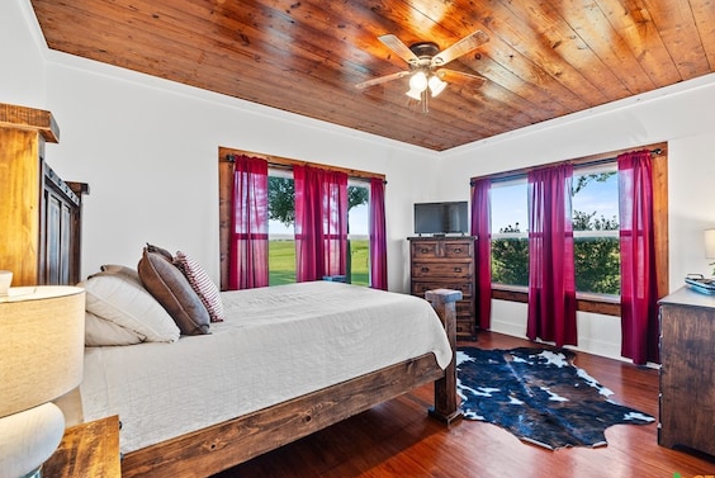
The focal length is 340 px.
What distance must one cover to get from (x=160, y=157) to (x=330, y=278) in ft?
6.36

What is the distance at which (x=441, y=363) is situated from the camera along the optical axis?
7.07ft

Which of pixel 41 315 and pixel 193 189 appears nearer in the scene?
pixel 41 315

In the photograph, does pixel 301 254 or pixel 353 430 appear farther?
pixel 301 254

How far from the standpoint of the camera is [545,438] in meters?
1.99

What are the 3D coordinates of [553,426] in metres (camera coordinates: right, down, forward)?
(1.26, 1.21, 2.11)

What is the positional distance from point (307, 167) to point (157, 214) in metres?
1.52

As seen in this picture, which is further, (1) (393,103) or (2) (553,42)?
(1) (393,103)

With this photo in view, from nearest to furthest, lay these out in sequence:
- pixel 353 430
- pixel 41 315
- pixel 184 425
1. pixel 41 315
2. pixel 184 425
3. pixel 353 430

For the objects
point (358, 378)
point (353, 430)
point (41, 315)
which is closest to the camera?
point (41, 315)

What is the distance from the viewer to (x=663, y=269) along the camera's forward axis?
9.82 feet

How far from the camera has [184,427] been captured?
4.22 feet

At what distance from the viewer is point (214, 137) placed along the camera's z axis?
126 inches

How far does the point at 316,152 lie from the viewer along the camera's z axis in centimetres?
386

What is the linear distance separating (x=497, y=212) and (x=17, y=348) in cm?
454

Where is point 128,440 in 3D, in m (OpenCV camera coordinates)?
(-0.78, 0.69, 1.18)

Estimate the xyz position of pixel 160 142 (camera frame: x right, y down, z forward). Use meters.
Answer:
(-1.68, -0.82, 2.95)

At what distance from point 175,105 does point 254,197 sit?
1.01m

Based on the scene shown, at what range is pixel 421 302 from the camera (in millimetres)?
2144

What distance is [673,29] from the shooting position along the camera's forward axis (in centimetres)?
208

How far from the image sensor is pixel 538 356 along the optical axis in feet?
11.0

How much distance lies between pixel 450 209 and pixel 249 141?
8.58 feet

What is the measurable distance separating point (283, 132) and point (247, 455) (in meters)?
3.01
